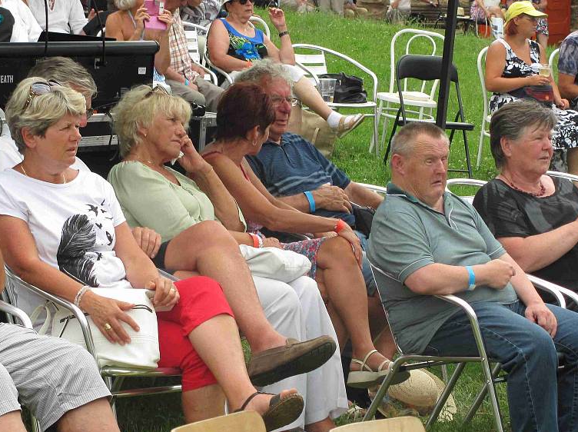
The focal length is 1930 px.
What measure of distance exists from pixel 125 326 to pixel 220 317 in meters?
0.35

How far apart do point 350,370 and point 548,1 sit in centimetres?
3035

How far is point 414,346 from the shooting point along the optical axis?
291 inches

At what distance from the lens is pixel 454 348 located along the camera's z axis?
7.35 meters

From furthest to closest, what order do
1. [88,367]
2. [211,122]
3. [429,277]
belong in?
[211,122], [429,277], [88,367]

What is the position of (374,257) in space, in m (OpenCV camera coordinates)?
(0.33, 0.16, 7.52)

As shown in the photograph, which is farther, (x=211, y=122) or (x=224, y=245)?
(x=211, y=122)

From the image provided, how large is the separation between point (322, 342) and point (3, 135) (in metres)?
1.88

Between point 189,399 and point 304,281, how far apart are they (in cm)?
125

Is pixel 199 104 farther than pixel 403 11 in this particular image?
No

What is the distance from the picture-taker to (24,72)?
832 centimetres

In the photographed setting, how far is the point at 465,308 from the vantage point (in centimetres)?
698

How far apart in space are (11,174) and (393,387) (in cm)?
224

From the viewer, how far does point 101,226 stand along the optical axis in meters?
6.99

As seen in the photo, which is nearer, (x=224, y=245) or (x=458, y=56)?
(x=224, y=245)

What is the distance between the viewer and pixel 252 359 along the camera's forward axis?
669 centimetres

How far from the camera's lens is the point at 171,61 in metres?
13.0

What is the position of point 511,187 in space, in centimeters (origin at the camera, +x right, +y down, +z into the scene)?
(98, -12, 851)

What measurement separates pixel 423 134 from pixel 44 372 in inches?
101

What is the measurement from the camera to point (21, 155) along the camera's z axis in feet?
24.0

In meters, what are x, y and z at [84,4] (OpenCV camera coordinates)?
(-1.91, -1.98, 18.16)

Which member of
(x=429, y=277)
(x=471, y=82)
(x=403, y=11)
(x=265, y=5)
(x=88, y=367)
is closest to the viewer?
(x=88, y=367)

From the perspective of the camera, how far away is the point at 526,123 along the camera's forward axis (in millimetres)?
8546
